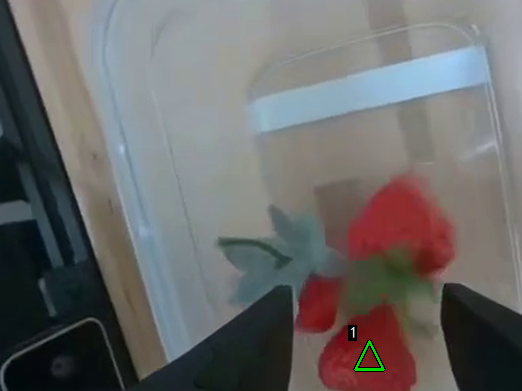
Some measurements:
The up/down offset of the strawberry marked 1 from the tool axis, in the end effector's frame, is 30 millimeters down.
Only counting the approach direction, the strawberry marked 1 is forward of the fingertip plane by 18 millimeters.
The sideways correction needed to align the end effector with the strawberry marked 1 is 3 millimeters right.
